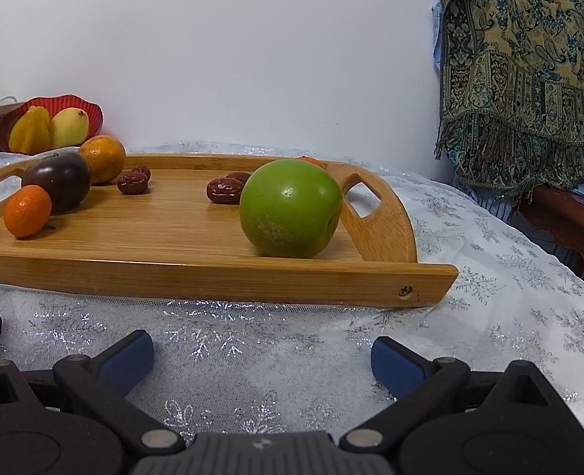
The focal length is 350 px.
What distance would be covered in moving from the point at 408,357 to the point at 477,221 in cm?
33.1

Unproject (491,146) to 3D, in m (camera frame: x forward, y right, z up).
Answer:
(0.597, 0.397, 0.181)

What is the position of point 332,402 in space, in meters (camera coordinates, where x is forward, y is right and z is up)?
(0.132, 0.018, -0.067)

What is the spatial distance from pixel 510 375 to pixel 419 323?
10.9cm

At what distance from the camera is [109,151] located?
1.010 ft

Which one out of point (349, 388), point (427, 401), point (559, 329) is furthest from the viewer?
point (559, 329)

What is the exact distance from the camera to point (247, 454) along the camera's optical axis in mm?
51

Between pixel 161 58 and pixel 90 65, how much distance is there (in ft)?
0.562

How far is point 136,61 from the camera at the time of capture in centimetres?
63.1

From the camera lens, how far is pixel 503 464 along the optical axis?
0.142 feet

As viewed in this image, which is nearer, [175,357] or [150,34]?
[175,357]

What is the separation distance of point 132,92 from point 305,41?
38.2 cm

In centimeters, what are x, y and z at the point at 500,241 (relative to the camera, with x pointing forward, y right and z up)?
(32.8, 22.3, -0.2)

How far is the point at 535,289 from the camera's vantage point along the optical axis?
24.0 centimetres

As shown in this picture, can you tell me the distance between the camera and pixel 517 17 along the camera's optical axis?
0.537 metres

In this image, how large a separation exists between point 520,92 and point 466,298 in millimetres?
645

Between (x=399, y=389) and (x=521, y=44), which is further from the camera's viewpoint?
(x=521, y=44)

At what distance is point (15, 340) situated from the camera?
13.0 cm

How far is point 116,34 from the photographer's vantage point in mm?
599

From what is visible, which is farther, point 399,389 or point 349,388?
point 349,388

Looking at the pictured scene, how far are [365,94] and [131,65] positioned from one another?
1.660ft

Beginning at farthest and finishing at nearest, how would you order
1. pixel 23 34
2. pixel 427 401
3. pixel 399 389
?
pixel 23 34
pixel 399 389
pixel 427 401

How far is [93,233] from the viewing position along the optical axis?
0.724 ft
